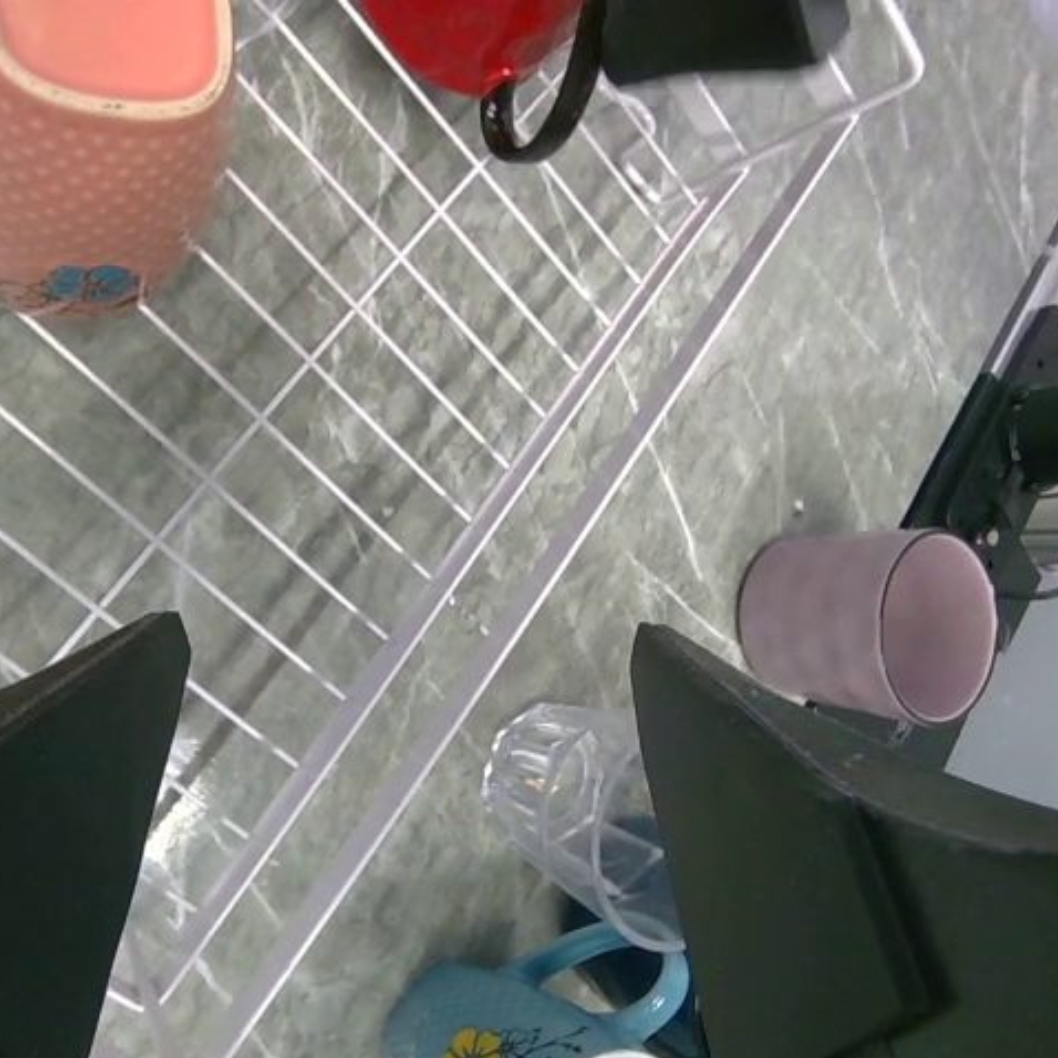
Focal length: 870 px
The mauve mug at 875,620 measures 8.1 centimetres across.
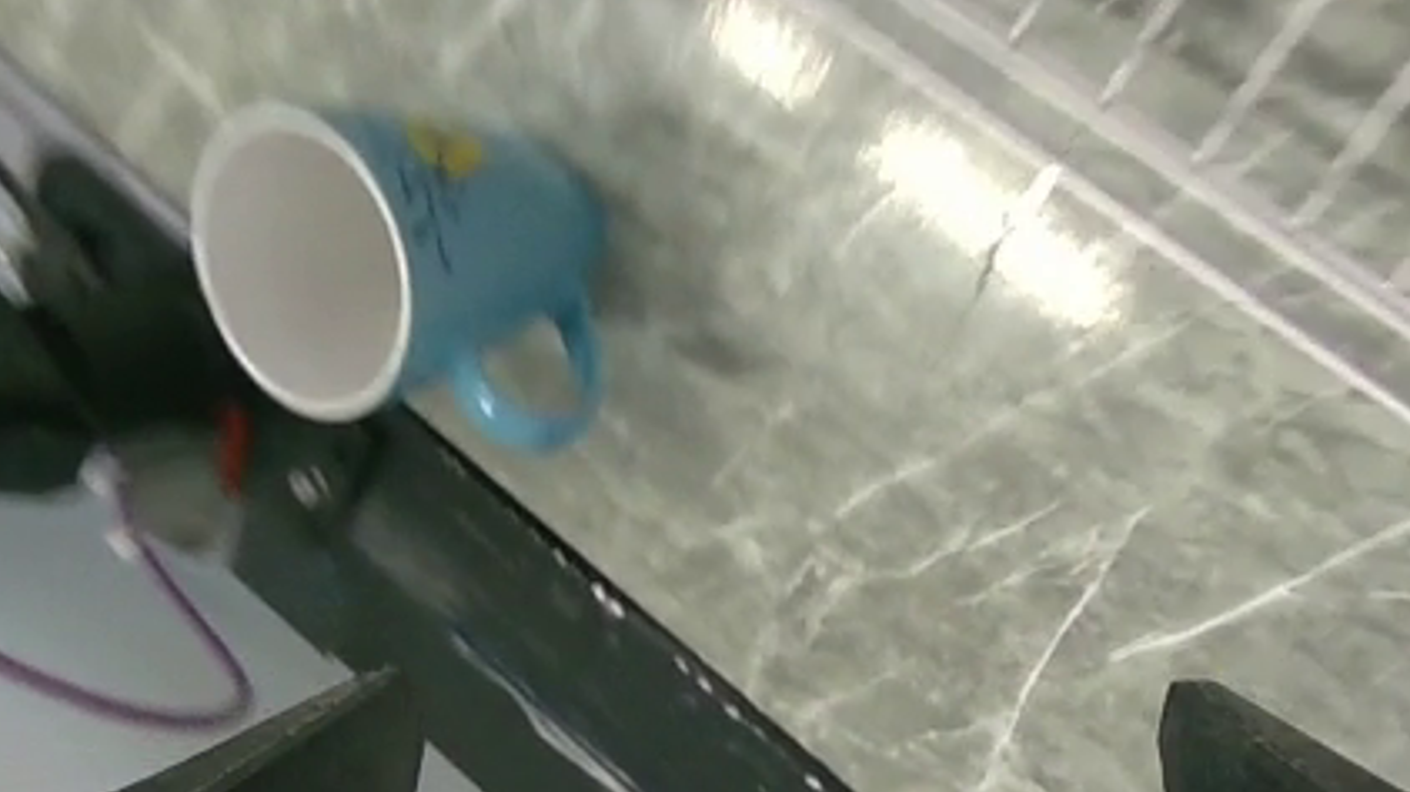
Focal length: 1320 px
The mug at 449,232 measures 7.9 centimetres across.
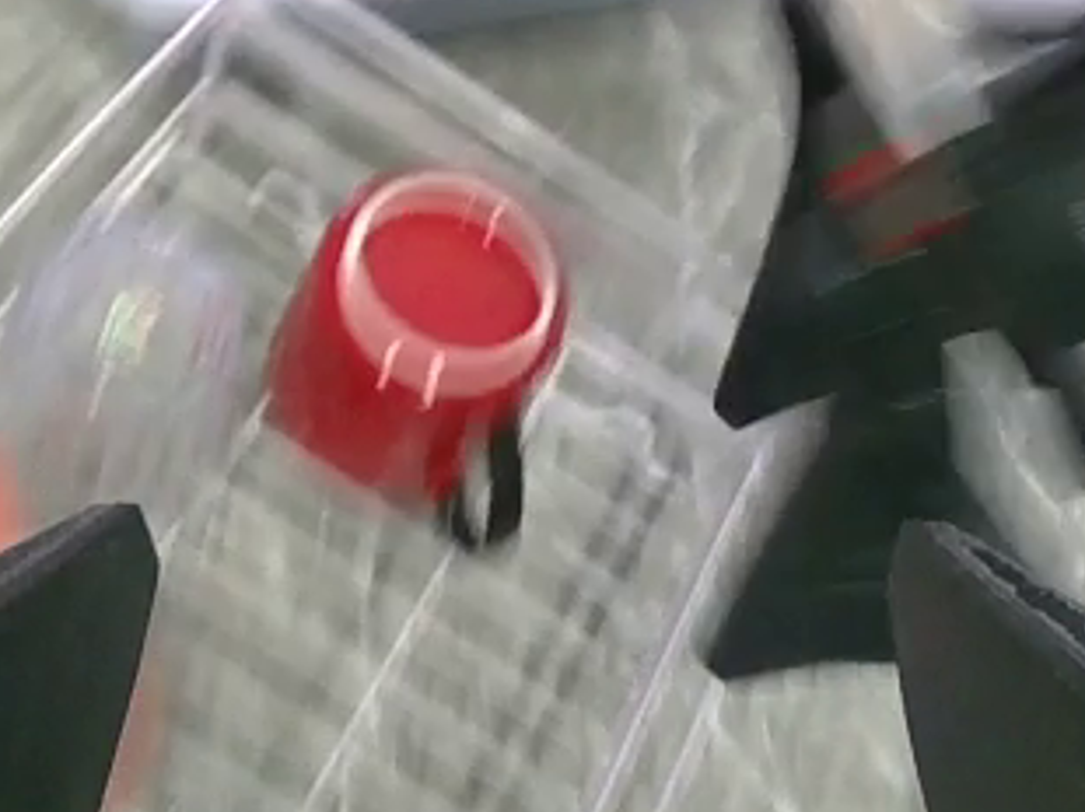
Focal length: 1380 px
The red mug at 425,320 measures 8.0 centimetres across.
